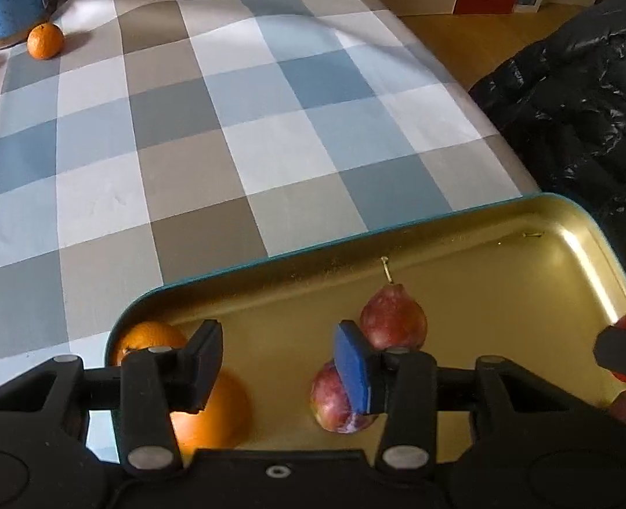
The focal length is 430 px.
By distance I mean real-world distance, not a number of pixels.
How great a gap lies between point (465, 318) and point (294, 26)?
29.6 cm

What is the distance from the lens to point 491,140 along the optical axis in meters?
0.323

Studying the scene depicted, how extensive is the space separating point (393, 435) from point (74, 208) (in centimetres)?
26.7

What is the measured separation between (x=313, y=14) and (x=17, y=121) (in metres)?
0.302

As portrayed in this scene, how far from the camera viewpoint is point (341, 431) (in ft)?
0.634

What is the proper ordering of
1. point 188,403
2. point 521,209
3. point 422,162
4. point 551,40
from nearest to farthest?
point 188,403
point 521,209
point 422,162
point 551,40

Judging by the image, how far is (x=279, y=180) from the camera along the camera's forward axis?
285 mm

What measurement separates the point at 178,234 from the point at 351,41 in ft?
0.792

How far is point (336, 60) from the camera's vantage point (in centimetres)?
35.2

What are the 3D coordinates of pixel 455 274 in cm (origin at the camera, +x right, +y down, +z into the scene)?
(8.9, 1.3, 26.1)

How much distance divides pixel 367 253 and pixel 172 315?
0.112 m

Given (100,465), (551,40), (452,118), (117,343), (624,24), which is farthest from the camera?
(551,40)

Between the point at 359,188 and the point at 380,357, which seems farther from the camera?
the point at 359,188

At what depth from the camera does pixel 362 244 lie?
0.234 meters

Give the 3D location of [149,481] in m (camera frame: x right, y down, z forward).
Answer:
(-0.023, 0.034, 0.055)

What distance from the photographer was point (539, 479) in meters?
0.054

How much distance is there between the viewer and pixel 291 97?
0.325m

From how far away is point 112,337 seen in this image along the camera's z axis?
0.618 feet

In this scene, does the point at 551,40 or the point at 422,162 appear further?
the point at 551,40

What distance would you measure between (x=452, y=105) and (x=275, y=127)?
15.2 cm

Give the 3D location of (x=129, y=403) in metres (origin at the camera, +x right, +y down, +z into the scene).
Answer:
(-0.035, 0.029, 0.075)

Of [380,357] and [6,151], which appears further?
[6,151]

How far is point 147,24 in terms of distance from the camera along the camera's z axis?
358 mm
